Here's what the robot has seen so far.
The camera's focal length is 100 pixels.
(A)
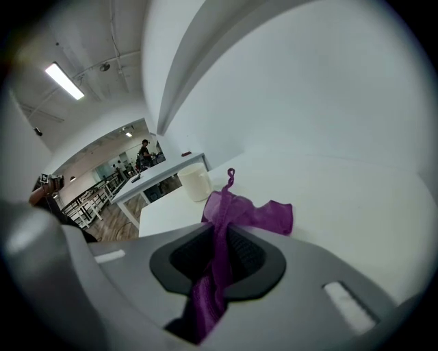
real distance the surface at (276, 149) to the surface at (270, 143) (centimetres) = 3.9
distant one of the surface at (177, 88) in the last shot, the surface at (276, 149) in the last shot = surface at (177, 88) in the last shot
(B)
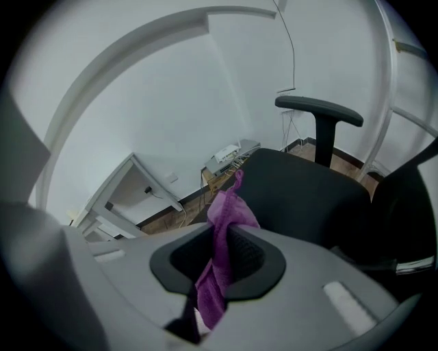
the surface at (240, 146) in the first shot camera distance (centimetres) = 58.6
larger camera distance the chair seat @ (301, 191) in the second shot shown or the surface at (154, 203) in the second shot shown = surface at (154, 203) in the second shot shown
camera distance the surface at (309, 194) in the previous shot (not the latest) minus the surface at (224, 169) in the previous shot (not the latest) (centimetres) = -26.8
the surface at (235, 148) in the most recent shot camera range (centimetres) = 73.2
